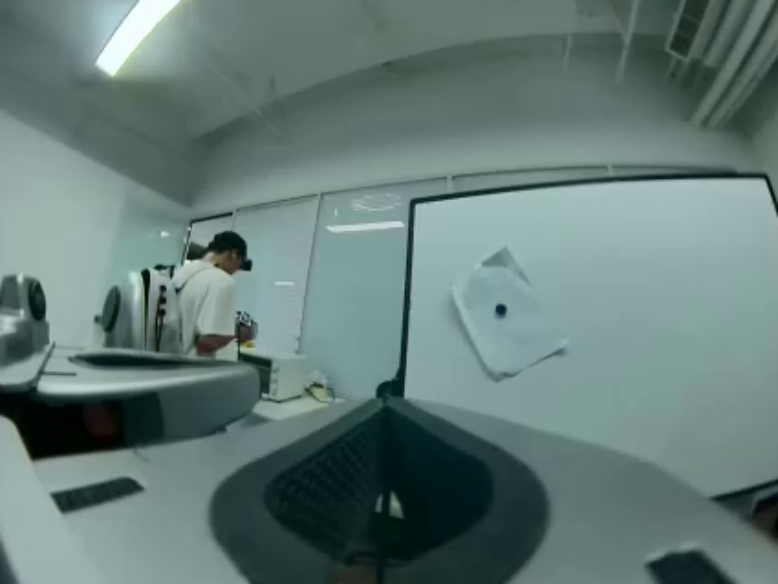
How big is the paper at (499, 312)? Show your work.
True size: about 29.3 cm
Opposite edges: (472, 269), (532, 364)
Apparent size = sqrt((532 - 472)^2 + (364 - 269)^2) = 112 px
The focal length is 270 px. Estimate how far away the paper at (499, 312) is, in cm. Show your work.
Distance = focal length * true size / apparent size = 270 * 29.3 / 112 = 70.6 cm
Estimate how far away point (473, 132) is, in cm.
192.7
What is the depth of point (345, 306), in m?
1.910
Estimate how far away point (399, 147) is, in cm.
213.5
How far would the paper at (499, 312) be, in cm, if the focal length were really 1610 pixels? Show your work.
Distance = focal length * true size / apparent size = 1610 * 29.3 / 112 = 421.2 cm
